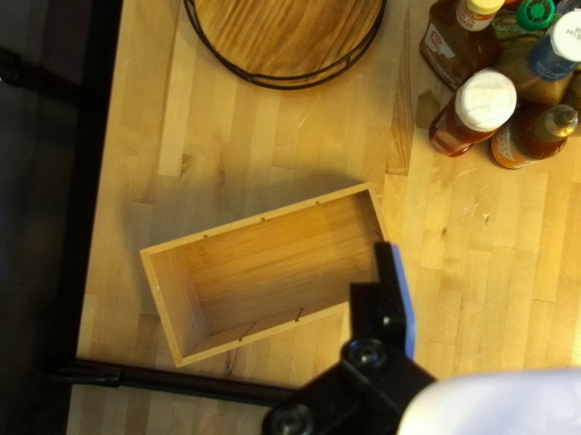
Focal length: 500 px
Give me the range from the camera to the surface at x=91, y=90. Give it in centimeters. Around 86.3 centimeters.
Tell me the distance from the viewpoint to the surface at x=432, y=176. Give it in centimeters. Somewhere near 60.2 centimeters.
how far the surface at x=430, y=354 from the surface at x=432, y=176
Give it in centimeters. About 21.9 centimeters.
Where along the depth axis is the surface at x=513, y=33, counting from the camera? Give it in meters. 0.473 meters or so.
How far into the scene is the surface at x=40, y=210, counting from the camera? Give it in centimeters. The depth is 78.4 centimeters.
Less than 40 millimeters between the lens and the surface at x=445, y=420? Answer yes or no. No
